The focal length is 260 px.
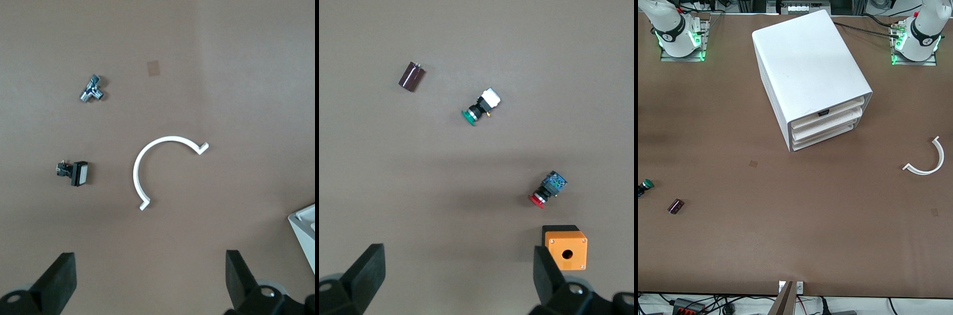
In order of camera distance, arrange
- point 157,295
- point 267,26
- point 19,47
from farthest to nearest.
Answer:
point 157,295 → point 19,47 → point 267,26

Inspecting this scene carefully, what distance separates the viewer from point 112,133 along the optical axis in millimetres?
548

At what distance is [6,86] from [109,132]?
23.6 centimetres

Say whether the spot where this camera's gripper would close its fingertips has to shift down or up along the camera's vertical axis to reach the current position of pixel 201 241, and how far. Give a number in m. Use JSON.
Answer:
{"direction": "down", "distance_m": 0.126}

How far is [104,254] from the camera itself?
588 mm

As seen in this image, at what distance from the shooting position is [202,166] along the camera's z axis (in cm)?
54.5

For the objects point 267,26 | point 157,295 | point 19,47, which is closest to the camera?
point 267,26

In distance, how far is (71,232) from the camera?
1.920ft

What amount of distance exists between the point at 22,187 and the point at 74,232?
0.504 feet

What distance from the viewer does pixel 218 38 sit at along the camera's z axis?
0.507 meters

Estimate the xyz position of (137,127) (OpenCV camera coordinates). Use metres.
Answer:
(-0.042, -0.063, 0.543)

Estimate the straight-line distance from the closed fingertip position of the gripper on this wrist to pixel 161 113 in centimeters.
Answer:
40.3

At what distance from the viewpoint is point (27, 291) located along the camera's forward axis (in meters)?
0.115

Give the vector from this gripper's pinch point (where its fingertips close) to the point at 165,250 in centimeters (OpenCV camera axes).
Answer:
(2.2, 15.0, 41.4)

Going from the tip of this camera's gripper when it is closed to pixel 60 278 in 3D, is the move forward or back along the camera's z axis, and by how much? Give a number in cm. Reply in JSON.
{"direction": "back", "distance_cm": 3.3}

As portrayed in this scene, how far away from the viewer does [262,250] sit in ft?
1.849

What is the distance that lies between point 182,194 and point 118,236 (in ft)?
0.578

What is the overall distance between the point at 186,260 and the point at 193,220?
0.098 meters

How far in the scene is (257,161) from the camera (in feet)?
1.761

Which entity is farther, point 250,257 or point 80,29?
point 250,257

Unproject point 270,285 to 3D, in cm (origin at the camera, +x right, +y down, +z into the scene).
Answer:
(24.9, 28.1, 54.2)

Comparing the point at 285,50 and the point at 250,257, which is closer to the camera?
the point at 285,50

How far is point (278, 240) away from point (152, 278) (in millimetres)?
302

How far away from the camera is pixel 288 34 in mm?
497

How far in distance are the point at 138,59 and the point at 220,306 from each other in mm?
588

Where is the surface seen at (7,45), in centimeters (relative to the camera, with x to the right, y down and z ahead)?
(-30.9, -23.1, 53.6)

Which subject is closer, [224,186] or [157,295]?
[224,186]
